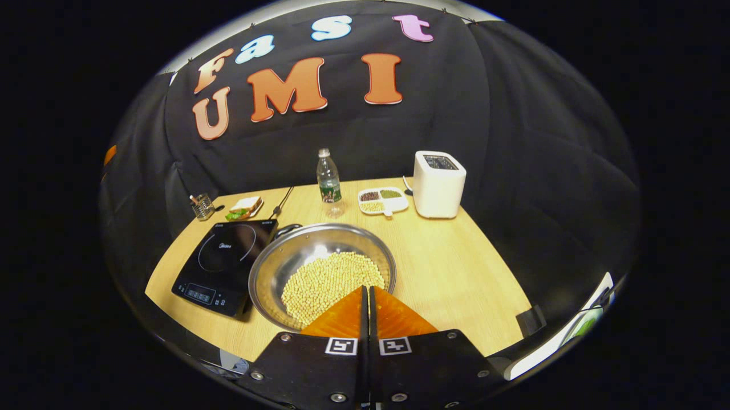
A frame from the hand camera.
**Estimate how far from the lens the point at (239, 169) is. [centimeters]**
That's 74.4 centimeters.

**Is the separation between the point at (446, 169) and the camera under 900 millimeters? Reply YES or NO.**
YES.

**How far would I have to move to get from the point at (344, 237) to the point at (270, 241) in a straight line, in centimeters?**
It comes to 19.2 centimeters.

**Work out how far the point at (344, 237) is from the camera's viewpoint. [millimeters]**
The depth is 377 millimeters.

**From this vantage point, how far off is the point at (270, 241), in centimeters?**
The depth is 40.0 centimeters.

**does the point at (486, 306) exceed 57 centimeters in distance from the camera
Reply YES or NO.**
NO.

